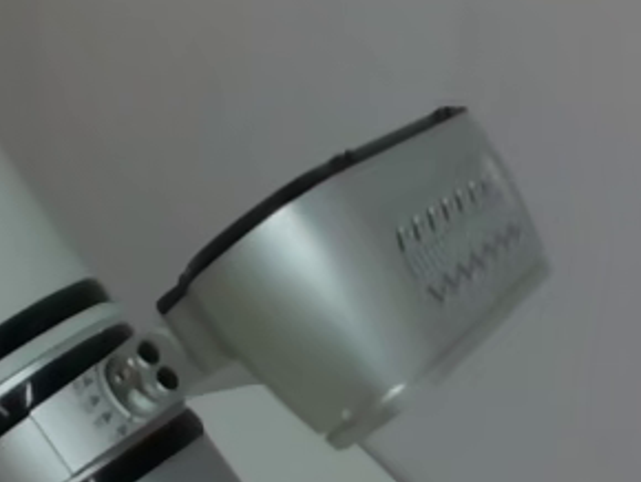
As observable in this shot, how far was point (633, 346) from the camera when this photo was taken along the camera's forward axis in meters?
0.570

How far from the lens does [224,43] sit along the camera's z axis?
2.699 feet

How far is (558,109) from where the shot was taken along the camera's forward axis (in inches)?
23.03

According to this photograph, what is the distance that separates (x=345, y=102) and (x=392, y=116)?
0.042m

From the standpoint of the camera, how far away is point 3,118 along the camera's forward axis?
44.79 inches

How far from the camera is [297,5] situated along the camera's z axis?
747mm

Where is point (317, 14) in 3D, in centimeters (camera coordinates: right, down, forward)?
(-0.2, -12.1, 73.3)

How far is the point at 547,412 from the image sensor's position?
627 millimetres

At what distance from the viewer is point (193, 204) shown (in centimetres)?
89.0

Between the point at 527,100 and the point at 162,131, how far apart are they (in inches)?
14.54

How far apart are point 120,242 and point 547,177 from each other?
1.533ft

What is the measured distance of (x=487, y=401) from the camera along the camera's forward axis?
669mm

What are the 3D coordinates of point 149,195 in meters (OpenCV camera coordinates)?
(-0.120, -0.032, 0.941)

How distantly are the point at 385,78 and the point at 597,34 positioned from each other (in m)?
0.153

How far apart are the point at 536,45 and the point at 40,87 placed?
573mm

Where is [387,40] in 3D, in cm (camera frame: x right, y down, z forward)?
(3.4, -10.0, 68.2)

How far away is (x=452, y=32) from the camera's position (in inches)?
25.12

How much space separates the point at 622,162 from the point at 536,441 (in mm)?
153
